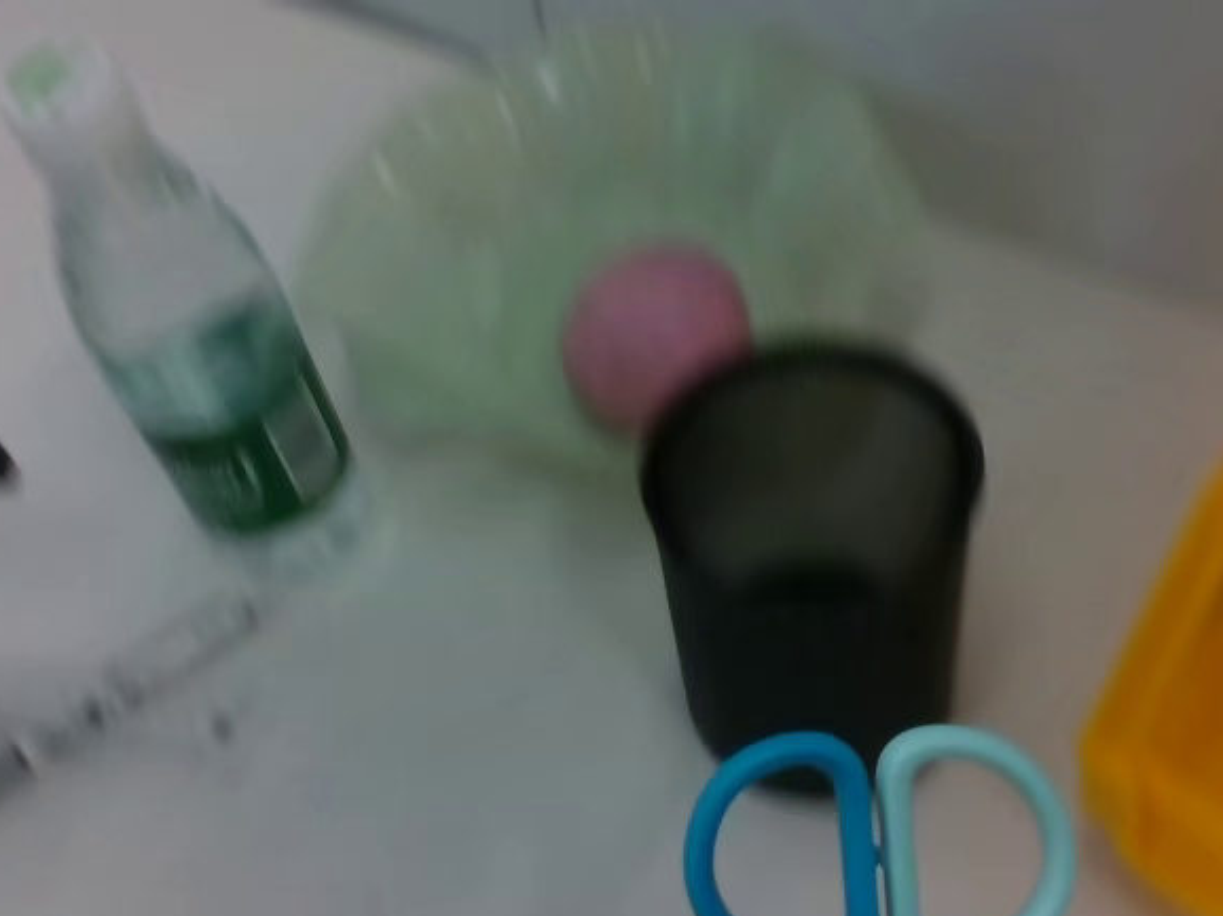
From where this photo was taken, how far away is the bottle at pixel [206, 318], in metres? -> Roughly 0.365 m.
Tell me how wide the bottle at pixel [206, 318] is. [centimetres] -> Roughly 5.5 cm.
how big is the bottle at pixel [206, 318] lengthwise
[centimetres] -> Estimated 15.5 cm.
